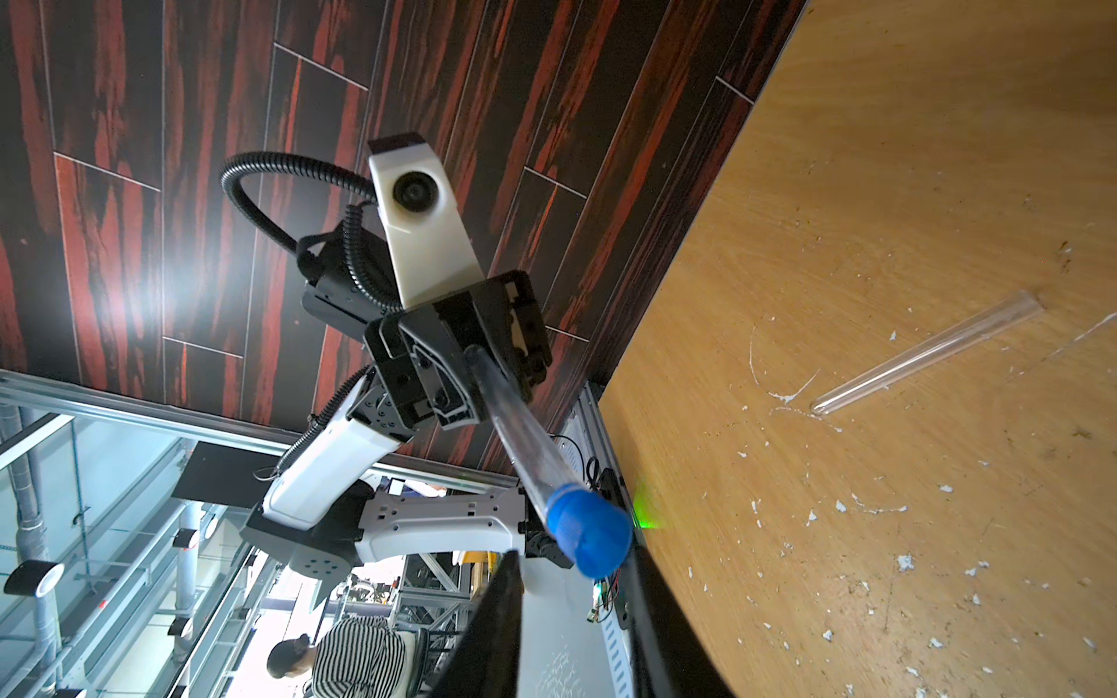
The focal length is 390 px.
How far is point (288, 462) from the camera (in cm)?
40.0
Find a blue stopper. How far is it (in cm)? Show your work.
Location: (587, 524)
Edges: (563, 551), (613, 506)
Size in pixels = sqrt((613 - 563)^2 + (551 - 506)^2) = 67 px
Real size: about 1.6 cm
Depth = focal length * real size / size in pixels = 390 * 1.6 / 67 = 9.3 cm
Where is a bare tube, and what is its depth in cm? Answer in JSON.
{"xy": [1018, 306], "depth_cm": 24.2}
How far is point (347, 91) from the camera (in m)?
0.55
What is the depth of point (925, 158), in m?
0.32
